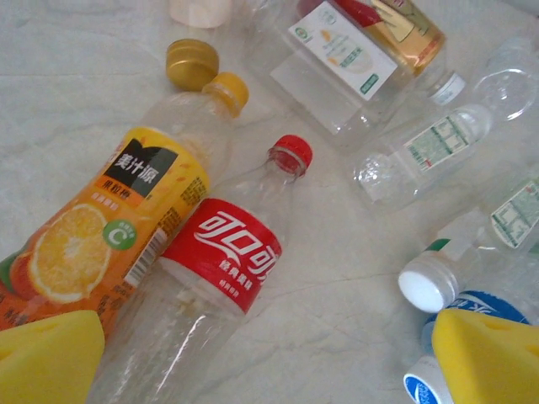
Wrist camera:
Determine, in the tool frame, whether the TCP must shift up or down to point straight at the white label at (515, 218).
It's down.
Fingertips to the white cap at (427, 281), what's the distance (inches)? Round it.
approx 8 in
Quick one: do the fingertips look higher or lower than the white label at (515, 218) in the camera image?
In the camera image, the fingertips appear lower than the white label at (515, 218).
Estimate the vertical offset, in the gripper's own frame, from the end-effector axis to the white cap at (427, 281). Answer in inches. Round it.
Move the gripper 3 in down.
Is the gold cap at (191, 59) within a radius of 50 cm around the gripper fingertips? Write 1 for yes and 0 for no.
1
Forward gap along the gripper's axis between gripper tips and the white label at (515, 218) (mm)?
Around 164 mm forward.
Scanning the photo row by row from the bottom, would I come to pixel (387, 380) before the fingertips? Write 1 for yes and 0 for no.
1.
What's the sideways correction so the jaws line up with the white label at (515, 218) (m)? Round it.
Just about 0.20 m right.
